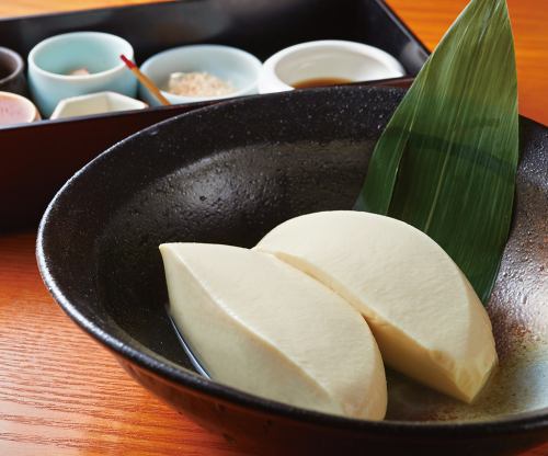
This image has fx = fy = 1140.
### Guess the length of the light blue ceramic dish located at (202, 63). Give it in centimeters.
I'd guess 6.4 centimeters.

### Determine the physical width of the red-tipped stick located at (145, 80). Give it in centimeters.
Around 0.4 centimeters across.

### How long is the ceramic bowl with blue glaze located at (78, 68), as best you can tell? Give it in centimeters.
Roughly 5.6 centimeters at its longest.

### What is the longest dimension of the small condiment dish located at (326, 65)? Give it in centimeters.
Probably 7.2 centimeters.

